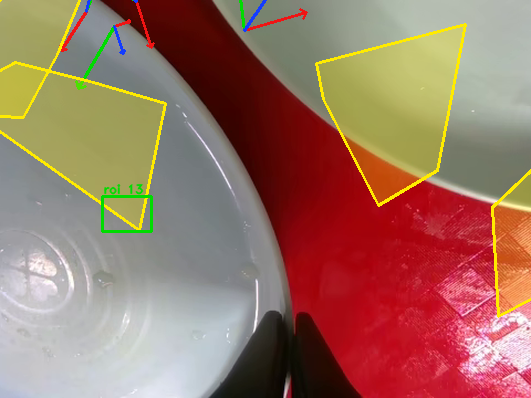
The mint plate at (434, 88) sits 8.1 centimeters from the camera.
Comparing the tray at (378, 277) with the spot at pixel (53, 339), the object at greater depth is the spot at pixel (53, 339).
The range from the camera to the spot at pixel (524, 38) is 7.5 centimeters.
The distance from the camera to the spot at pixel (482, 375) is 10.5 centimeters.
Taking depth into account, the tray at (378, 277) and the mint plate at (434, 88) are 5.4 centimeters apart.
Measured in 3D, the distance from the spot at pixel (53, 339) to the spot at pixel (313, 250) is 10.0 centimeters.
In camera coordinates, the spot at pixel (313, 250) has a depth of 10.5 centimeters.
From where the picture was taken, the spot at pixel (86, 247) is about 11.9 centimeters away.
